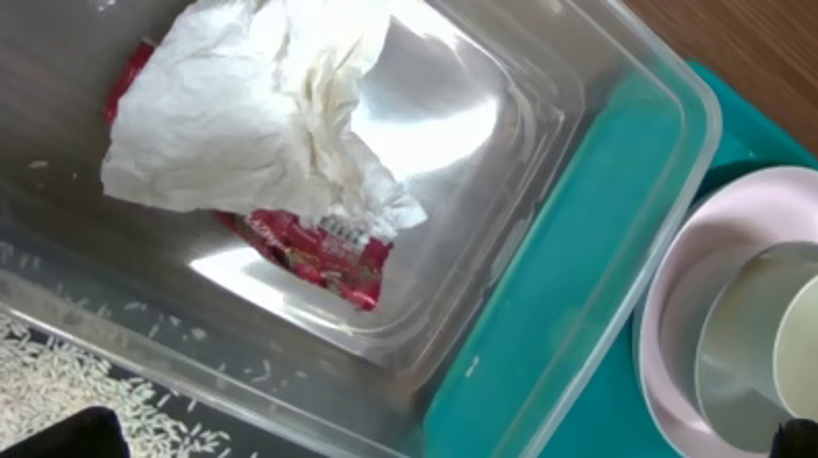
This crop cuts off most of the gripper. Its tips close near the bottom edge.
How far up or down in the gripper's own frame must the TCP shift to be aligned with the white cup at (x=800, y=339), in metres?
0.120 metres down

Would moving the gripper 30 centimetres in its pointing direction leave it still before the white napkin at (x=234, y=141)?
No

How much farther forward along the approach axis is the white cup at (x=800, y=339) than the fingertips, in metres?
0.183 metres

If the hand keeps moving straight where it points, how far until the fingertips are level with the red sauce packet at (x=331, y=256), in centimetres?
17.1 centimetres

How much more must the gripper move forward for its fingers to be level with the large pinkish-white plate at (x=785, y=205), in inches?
11.3 inches

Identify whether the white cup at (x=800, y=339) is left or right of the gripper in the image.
Right

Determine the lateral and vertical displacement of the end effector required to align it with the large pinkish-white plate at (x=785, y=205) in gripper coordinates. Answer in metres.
0.199 metres right and 0.101 metres down

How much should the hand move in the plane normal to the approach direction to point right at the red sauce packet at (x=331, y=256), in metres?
0.049 metres left and 0.069 metres down

